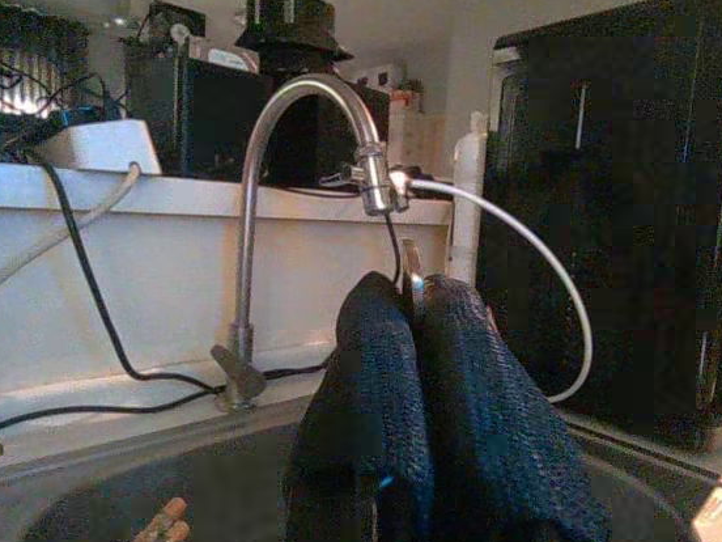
For the point at (302, 16) and the point at (659, 148), whose distance to the camera is larger? The point at (302, 16)
How much depth separates the point at (444, 525) from the point at (569, 300)? Roughly is fine. Roughly 0.53 meters
Does the gap between the lens and the point at (695, 499) exceed 0.74 meters? No
